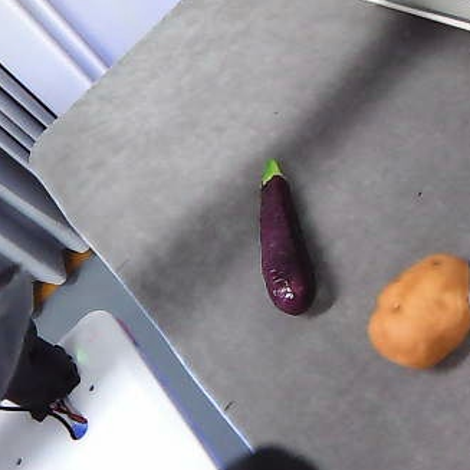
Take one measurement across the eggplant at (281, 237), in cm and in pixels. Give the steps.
True span ≈ 4.2 cm
Edges: (260, 244), (303, 232)
Span in the image = √((303 - 260)² + (244 - 232)²) = 45 px
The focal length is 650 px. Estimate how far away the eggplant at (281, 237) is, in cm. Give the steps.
Depth = focal length · true span / span in the image = 650 · 4.2 / 45 = 60.7 cm
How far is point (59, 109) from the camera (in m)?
1.622
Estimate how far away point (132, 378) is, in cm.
8.5
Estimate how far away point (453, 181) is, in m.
0.571
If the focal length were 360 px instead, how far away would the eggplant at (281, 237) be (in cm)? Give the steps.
Depth = focal length · true span / span in the image = 360 · 4.2 / 45 = 33.6 cm
